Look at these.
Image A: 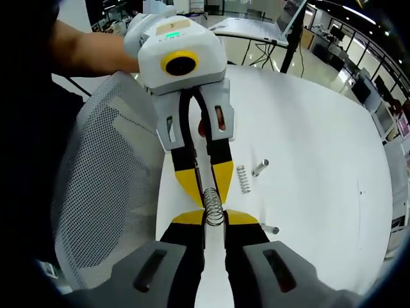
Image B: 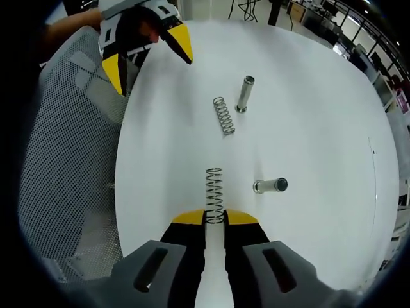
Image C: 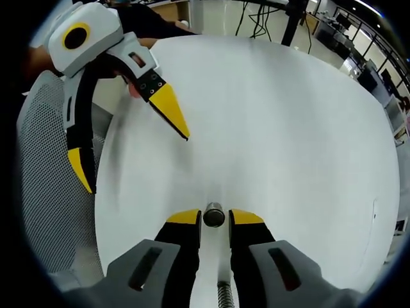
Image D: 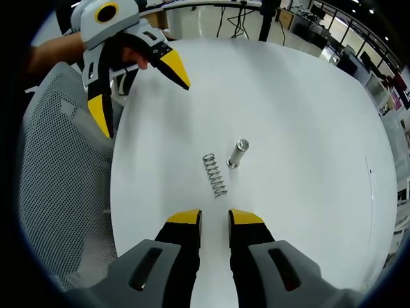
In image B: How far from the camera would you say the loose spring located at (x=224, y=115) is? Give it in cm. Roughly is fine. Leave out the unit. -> 18
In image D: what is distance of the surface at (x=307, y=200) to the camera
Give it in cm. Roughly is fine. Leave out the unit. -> 15
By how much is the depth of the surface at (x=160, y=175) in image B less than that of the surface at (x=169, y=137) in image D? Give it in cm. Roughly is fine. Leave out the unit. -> 3
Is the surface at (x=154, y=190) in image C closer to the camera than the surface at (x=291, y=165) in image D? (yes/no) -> Yes.
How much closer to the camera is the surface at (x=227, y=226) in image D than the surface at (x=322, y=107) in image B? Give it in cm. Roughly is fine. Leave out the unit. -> 4
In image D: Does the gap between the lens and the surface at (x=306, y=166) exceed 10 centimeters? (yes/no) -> Yes.
